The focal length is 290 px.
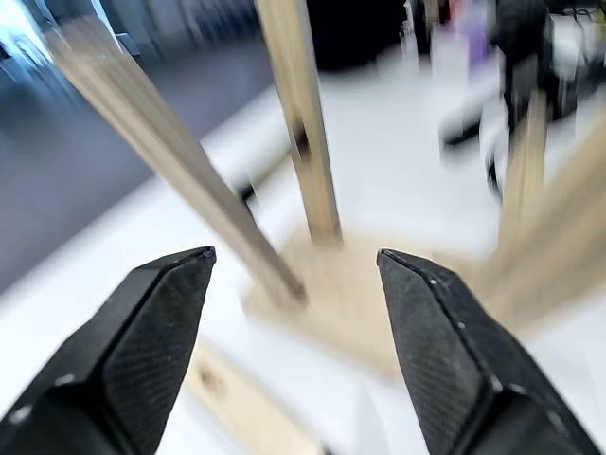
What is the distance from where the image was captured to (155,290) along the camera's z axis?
6.6 centimetres

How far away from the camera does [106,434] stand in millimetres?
60

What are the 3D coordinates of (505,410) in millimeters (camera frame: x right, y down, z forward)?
(49, 41, 70)

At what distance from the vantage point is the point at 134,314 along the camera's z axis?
6.0 centimetres

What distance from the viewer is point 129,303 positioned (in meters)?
0.062

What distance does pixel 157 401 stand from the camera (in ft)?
0.225

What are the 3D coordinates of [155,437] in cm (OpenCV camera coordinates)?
(-3.6, 4.8, 7.0)

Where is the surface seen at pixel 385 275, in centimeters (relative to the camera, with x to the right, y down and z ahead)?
(2.7, 1.1, 9.4)

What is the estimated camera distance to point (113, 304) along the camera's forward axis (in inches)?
2.45

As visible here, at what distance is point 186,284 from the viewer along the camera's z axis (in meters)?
0.080

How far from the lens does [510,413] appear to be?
0.230ft

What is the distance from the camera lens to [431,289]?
0.068 metres
